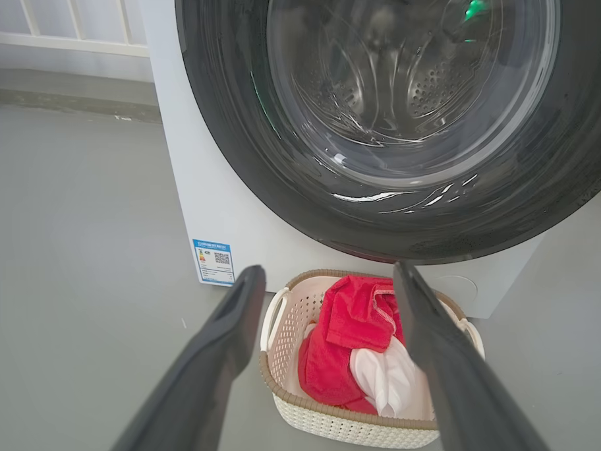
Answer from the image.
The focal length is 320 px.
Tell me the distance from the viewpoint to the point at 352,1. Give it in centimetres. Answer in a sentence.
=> Along the camera's viewing axis, the point at 352,1 is 38.5 centimetres out.
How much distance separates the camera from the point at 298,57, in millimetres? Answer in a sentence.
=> Measured from the camera, the point at 298,57 is 409 millimetres away.
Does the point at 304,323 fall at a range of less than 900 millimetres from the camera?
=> yes
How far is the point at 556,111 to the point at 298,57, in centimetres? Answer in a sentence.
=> The direct distance between the point at 556,111 and the point at 298,57 works out to 32.8 centimetres.
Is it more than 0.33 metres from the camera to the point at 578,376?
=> yes
